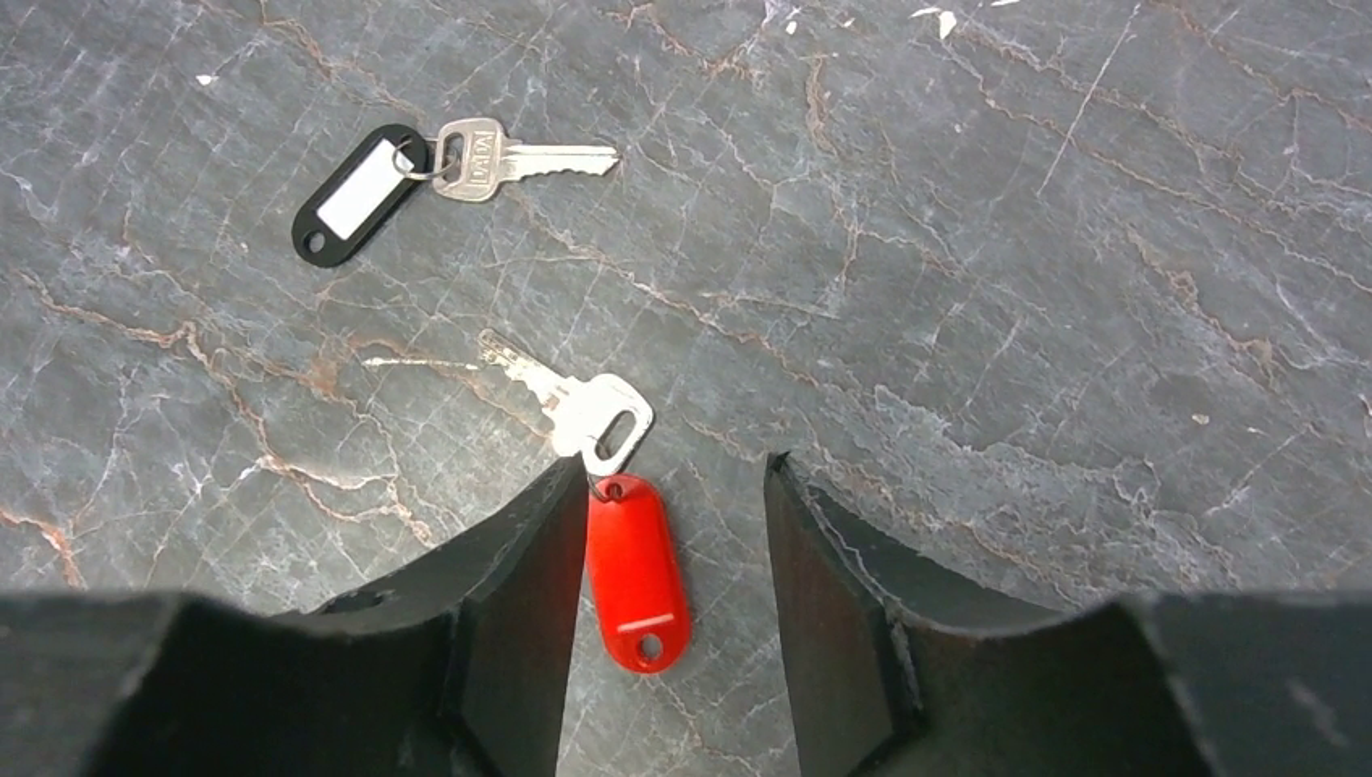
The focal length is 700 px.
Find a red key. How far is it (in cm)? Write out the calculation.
Location: (631, 557)
Edges: (610, 476), (657, 670)
Apparent size = √((657 - 610)² + (670 - 476)²) = 200 px
Real size ≈ 4.8 cm
Depth = focal length · real size / apparent size = 700 · 4.8 / 200 = 16.8 cm
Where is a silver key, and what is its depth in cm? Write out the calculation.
Location: (583, 405)
Edges: (481, 350), (637, 445)
Apparent size = √((637 - 481)² + (445 - 350)²) = 183 px
Real size ≈ 5.0 cm
Depth = focal length · real size / apparent size = 700 · 5.0 / 183 = 19.1 cm
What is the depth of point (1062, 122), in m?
0.183
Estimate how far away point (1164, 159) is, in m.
0.179
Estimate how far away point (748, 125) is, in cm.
19.2
